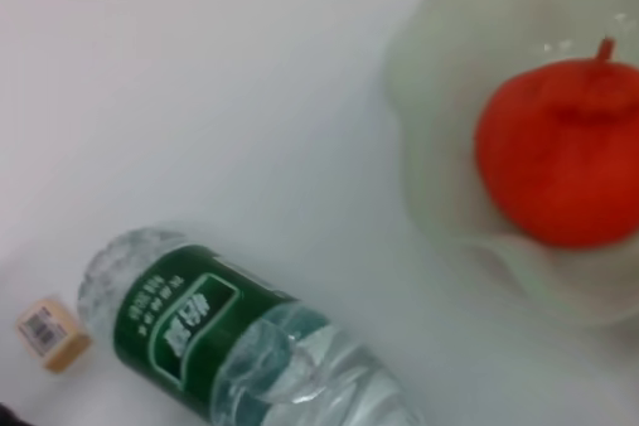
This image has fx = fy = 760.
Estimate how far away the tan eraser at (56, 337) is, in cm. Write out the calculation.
Actual span: about 3.4 cm
Edges: (31, 306), (74, 360)
Span in pixels = sqrt((74 - 31)^2 + (360 - 306)^2) = 69 px
Distance from the camera = focal length * actual span / span in pixels = 760 * 3.4 / 69 = 37.4 cm
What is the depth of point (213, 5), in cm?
45.1
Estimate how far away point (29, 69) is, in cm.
45.6
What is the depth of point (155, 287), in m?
0.30
